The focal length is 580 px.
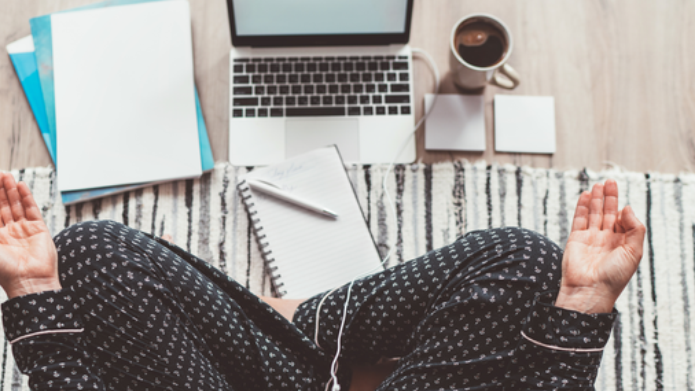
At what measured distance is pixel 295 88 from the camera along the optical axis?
1.05 m

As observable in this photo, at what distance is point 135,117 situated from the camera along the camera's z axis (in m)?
1.03

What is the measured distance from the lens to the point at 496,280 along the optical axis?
2.56 ft

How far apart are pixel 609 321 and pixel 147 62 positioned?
863 mm

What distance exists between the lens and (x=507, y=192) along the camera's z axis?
3.58 ft

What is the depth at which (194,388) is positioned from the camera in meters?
0.73

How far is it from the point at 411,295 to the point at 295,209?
296 millimetres

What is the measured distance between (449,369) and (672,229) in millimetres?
620

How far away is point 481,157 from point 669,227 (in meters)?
0.37

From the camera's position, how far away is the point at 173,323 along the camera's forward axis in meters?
0.74

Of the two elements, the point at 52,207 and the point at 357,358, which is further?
the point at 52,207

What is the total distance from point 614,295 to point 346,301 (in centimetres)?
35

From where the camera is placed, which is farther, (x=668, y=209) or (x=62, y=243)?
(x=668, y=209)

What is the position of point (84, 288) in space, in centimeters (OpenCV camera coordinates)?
(-35, 12, 74)

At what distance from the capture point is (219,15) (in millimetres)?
1104

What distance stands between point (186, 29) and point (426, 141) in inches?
19.4

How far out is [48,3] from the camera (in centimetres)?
109

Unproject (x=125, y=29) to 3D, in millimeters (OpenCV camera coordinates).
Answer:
(-412, -308, 1059)

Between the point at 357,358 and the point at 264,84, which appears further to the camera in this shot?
the point at 264,84

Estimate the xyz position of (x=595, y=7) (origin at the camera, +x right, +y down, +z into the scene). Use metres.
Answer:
(0.47, -0.36, 1.16)

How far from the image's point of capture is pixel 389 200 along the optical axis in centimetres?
107
